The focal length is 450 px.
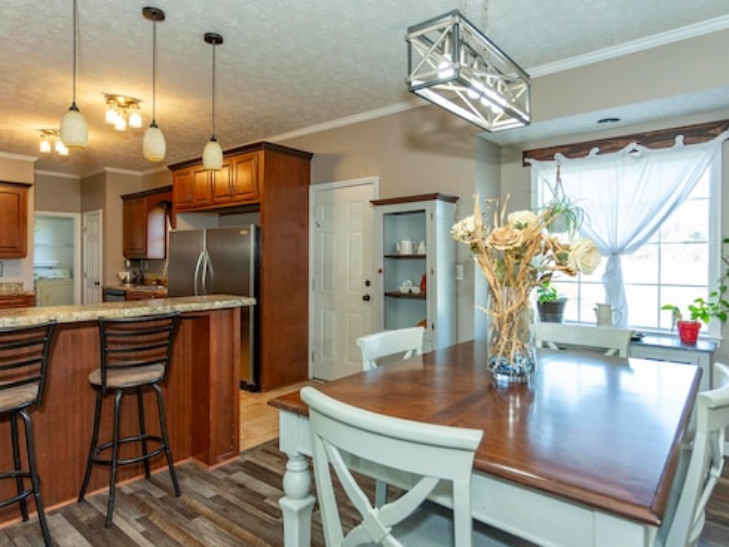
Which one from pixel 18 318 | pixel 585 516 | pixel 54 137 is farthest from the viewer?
pixel 54 137

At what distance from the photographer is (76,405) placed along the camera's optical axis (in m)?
2.41

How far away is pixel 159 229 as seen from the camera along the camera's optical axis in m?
6.25

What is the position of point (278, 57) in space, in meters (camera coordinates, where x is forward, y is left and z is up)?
(3.12, 0.60, 1.50)

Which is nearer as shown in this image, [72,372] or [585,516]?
[585,516]

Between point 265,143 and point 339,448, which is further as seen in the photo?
point 265,143

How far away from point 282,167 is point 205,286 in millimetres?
1484

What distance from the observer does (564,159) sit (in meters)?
3.65

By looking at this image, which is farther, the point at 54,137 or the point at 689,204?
the point at 54,137

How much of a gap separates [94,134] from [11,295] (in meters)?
2.20

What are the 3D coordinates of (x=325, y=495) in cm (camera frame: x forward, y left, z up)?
(111, 9, -54)

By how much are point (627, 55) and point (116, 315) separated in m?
3.45

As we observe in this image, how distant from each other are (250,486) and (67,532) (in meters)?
0.86

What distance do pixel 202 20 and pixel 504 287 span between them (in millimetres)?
2323

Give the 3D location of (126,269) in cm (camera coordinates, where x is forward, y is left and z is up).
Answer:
(696, 367, 6)

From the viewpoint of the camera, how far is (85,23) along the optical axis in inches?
104

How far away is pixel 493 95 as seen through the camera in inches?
68.1

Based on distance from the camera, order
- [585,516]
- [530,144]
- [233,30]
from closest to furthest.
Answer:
[585,516] → [233,30] → [530,144]

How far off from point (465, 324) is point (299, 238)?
199 centimetres

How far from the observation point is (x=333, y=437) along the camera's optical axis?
1.02 metres

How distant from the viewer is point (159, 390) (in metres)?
2.45

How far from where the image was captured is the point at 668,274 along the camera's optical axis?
10.8ft

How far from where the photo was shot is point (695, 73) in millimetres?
2722
